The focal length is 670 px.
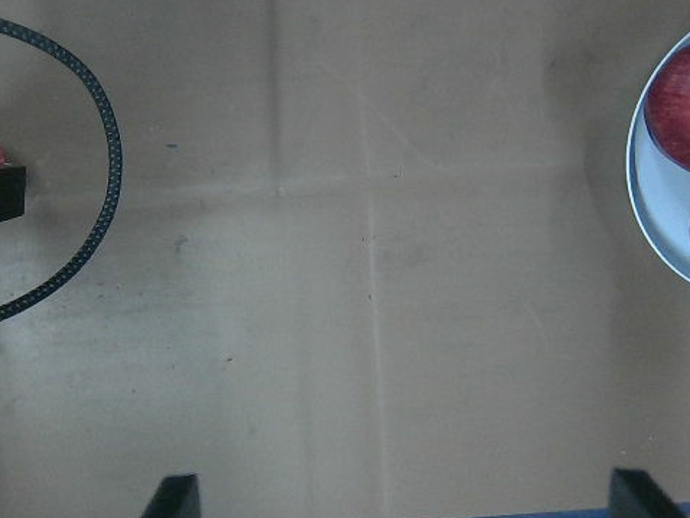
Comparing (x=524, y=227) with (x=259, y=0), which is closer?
(x=259, y=0)

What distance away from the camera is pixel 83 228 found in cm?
42.1

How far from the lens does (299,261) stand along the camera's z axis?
0.427 m

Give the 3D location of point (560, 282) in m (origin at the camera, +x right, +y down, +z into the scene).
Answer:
(0.139, 0.015, 0.431)

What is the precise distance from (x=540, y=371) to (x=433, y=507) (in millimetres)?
119

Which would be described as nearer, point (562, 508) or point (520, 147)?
point (520, 147)

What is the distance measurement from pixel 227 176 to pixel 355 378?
15.5cm

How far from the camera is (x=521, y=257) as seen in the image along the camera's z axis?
1.405ft

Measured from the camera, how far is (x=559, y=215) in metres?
0.423

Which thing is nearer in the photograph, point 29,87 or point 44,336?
point 29,87

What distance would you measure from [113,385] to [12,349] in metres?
0.068

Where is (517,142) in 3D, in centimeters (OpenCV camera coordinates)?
(10.7, -7.3, 41.5)

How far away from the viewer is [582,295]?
43.3 cm

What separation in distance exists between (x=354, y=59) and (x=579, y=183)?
6.32 inches

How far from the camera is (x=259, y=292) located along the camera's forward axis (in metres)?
0.431

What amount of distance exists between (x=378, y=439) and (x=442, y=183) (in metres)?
0.175

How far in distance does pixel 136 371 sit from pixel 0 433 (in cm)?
10.1

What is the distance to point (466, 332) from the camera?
1.434 ft

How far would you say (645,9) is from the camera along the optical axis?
1.315 feet

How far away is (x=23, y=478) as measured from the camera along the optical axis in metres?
0.450

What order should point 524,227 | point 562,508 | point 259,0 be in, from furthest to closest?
1. point 562,508
2. point 524,227
3. point 259,0

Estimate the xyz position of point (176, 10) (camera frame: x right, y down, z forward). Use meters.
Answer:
(-0.100, -0.148, 0.399)

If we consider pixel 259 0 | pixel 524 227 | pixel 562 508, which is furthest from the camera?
pixel 562 508
